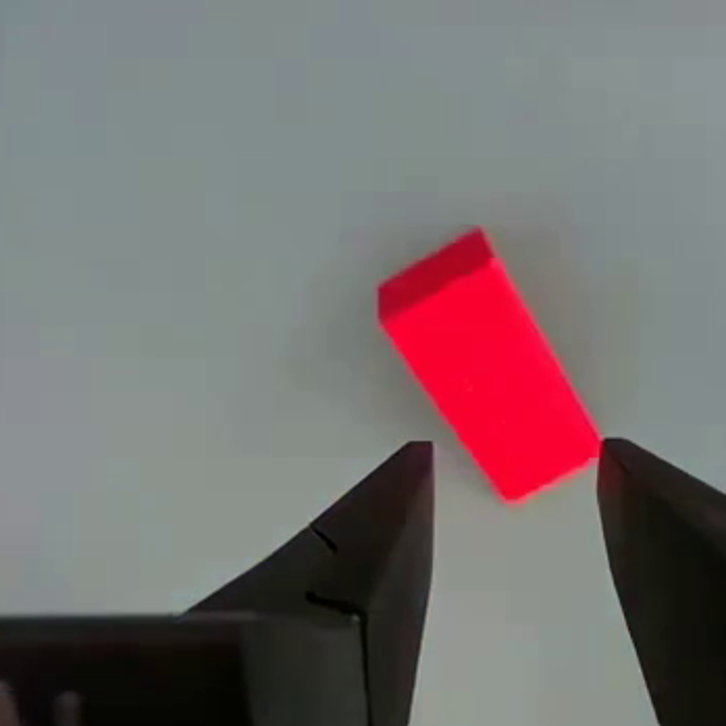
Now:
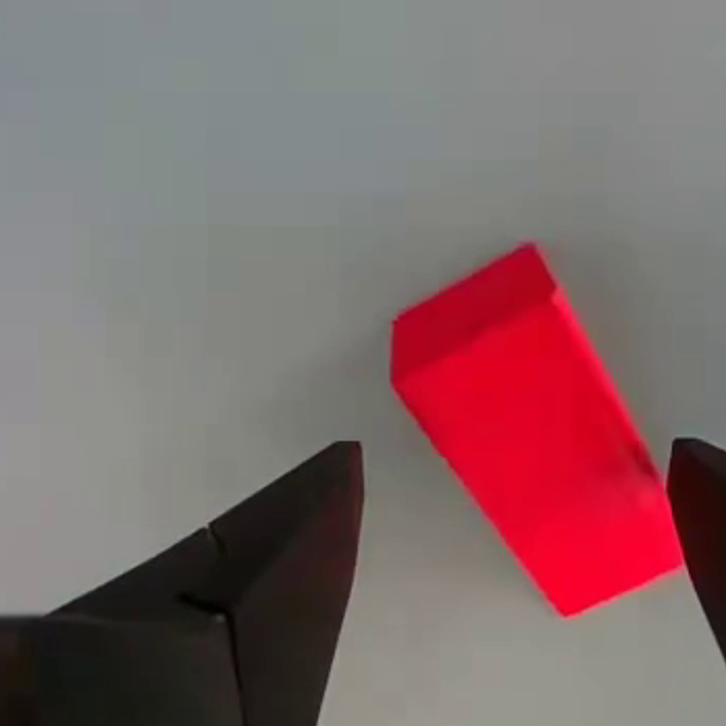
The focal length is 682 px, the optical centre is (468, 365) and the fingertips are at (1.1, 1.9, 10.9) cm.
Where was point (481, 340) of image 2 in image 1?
[446, 292]
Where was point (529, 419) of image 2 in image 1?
[481, 349]
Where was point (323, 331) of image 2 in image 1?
[330, 294]
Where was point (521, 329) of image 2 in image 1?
[474, 286]
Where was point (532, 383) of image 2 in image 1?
[482, 323]
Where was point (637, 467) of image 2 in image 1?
[562, 389]
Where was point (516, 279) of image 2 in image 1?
[469, 255]
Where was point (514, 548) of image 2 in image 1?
[472, 451]
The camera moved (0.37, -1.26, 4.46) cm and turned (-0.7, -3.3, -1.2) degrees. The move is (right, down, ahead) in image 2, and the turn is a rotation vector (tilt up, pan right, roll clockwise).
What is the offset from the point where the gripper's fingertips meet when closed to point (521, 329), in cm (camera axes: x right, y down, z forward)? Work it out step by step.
Match in image 1: (474, 286)
Lens distortion: small
Without the rotation = (474, 286) rotated by (0.7, 3.3, 1.2) degrees = (515, 278)
Shift in y = 278 − 329 = -51 px
Pixels from centre = 278 − 365 = -87 px
Depth = (focal length × move down − pixels from centre × move ahead) ÷ shift = (682 × (-1.26) − (-87) × 4.46) ÷ (-51) = (-859.32 − (-388.02)) ÷ (-51) = -471.3 ÷ (-51) = 9.2 cm
Right of the camera = (x − centre x) × depth ÷ focal length = (521 − 468) × 9.2 ÷ 682 = 0.7 cm
Down from the camera = (y − centre y) × depth ÷ focal length = (329 − 365) × 9.2 ÷ 682 = -0.5 cm
From the fingertips = (right, down, depth) − fingertips = (0.7, -0.5, 9.2) − (1.1, 1.9, 10.9) = (-0.4, -2.4, -1.7) cm
Between the fingers? no
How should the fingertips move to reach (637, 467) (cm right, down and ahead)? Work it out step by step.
Match in image 1: (562, 389)
Lens distortion: small
Without the rotation = (562, 389) rotated by (0.7, 3.3, 1.2) degrees = (602, 383)
Shift in y = 383 − 467 = -84 px
Pixels from centre = 383 − 365 = 18 px
Depth = (focal length × move down − pixels from centre × move ahead) ÷ shift = (682 × (-1.26) − 18 × 4.46) ÷ (-84) = (-859.32 − 80.28) ÷ (-84) = -939.6 ÷ (-84) = 11.2 cm
Right of the camera = (x − centre x) × depth ÷ focal length = (637 − 468) × 11.2 ÷ 682 = 2.8 cm
Down from the camera = (y − centre y) × depth ÷ focal length = (467 − 365) × 11.2 ÷ 682 = 1.7 cm
From the fingertips = (right, down, depth) − fingertips = (2.8, 1.7, 11.2) − (1.1, 1.9, 10.9) = (1.7, -0.2, 0.3) cm
Between the fingers? yes
